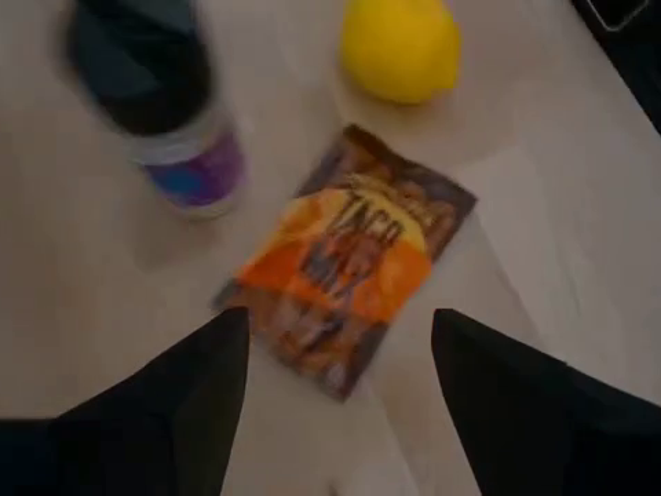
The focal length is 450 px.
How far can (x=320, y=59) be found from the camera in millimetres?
282

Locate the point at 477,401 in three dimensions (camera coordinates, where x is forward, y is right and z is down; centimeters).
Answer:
(8.5, 2.7, 2.9)

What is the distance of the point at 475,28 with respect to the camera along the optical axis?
0.302 meters

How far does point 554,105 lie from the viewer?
0.294 metres

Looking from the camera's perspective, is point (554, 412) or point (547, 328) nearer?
point (554, 412)

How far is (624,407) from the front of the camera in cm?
6.4

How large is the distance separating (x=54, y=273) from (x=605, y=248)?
0.315 meters

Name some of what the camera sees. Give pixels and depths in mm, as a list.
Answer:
- packet (347, 255): 241 mm

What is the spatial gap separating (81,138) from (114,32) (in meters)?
0.140

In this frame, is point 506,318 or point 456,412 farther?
point 506,318

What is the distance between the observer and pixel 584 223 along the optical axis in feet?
0.906

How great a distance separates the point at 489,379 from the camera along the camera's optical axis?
8.1 cm

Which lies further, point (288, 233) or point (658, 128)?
point (658, 128)

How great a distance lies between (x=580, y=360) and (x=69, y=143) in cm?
31.4

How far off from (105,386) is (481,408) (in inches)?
7.88

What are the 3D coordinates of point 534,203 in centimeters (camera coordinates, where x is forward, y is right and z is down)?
(27.5, 12.2, -2.7)

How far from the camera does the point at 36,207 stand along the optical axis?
0.780ft

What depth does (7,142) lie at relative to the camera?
24.4 centimetres
